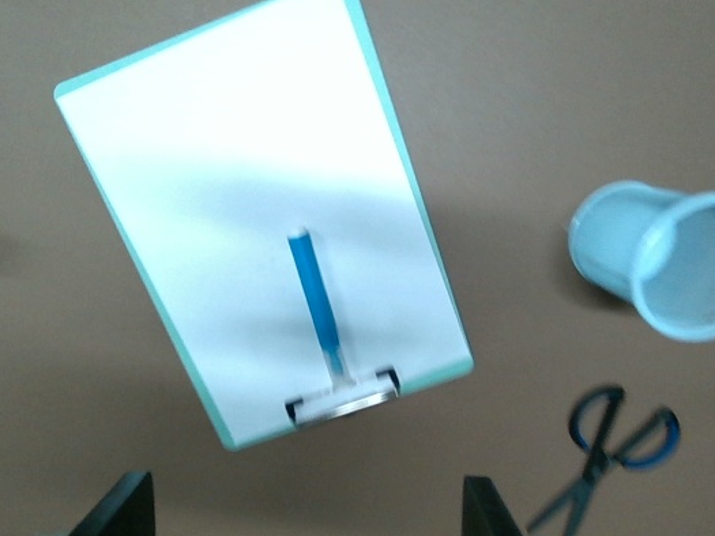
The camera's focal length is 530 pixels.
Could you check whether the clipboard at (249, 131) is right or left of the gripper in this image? left
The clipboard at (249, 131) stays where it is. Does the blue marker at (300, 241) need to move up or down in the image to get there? up
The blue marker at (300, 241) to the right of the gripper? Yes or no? no
